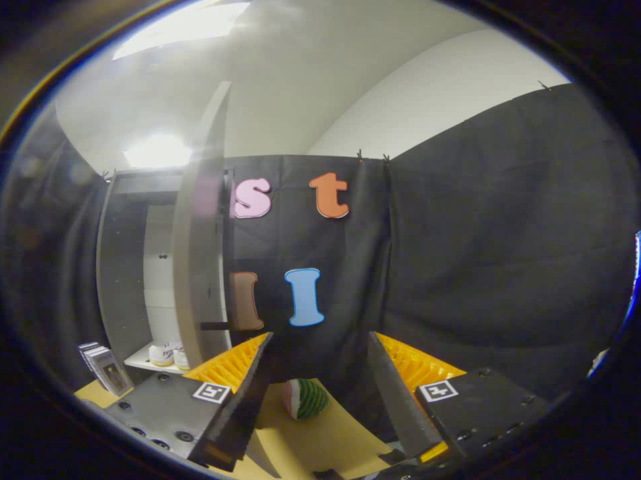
Point (278, 192) or point (292, 389): which one is farther away from the camera? Reply in plain English.
Answer: Of point (278, 192) and point (292, 389), the camera is farther from point (278, 192).
Which is closer to where the photo was taken from, point (475, 373) or the toy watermelon slice seen at (306, 399)? Reply in plain English.
Answer: Between the toy watermelon slice seen at (306, 399) and point (475, 373), the nearer to the camera turns out to be point (475, 373).
Work out which of point (284, 197) and point (416, 267) is closer to the camera. Reply in plain English.
Answer: When point (284, 197) and point (416, 267) are compared by distance to the camera, the closer is point (416, 267).
How far is point (159, 273) from me, looking through this camera? Roughly is fine. Reply in plain English.
Answer: Point (159, 273) lies at roughly 64 cm from the camera.
the depth at point (453, 102)? Roughly is fine. Reply in plain English.
Answer: In this image, the depth of point (453, 102) is roughly 72 cm.
